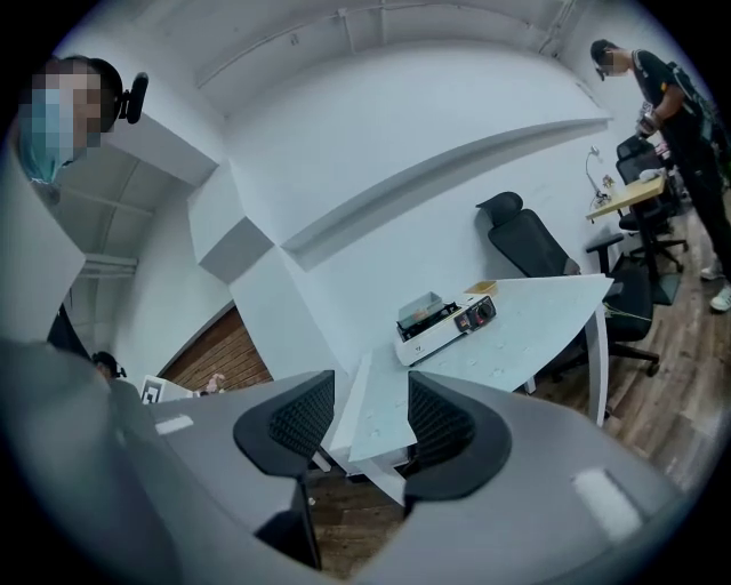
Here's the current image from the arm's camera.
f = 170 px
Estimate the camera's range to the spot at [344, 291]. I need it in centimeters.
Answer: Around 95 cm.
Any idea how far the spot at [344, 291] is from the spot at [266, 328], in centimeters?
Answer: Around 46 cm.
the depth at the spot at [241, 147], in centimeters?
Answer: Around 77 cm.
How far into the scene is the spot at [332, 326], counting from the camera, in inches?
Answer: Around 36 in.
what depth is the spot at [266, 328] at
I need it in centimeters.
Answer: Around 82 cm.
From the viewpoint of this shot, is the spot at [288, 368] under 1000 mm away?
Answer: Yes.
